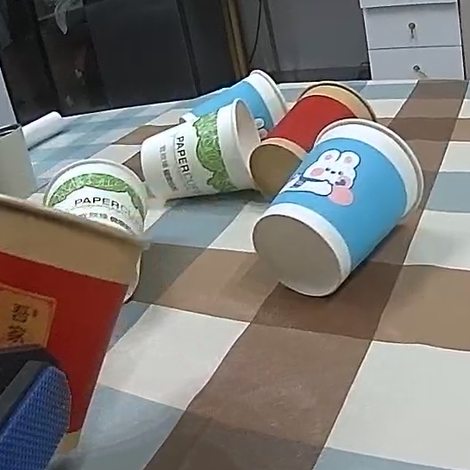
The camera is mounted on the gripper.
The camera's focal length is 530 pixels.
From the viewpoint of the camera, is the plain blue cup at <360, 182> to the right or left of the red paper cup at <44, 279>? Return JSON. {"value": "right"}
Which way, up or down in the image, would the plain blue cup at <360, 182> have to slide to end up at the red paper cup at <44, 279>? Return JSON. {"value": "down"}
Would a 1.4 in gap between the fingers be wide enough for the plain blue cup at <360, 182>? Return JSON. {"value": false}
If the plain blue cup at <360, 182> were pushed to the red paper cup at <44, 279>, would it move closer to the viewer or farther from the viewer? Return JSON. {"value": "closer"}
